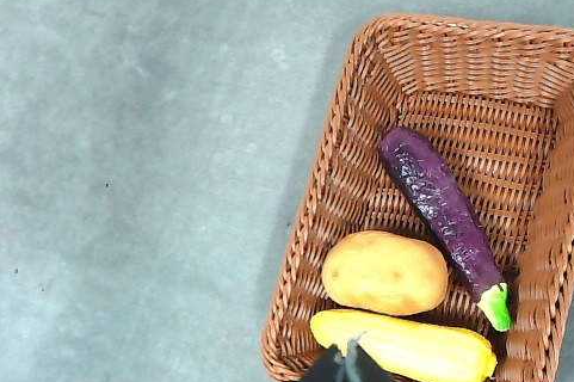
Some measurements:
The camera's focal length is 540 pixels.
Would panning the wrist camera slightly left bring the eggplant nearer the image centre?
No.

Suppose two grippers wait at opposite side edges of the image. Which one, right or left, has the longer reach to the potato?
Left.

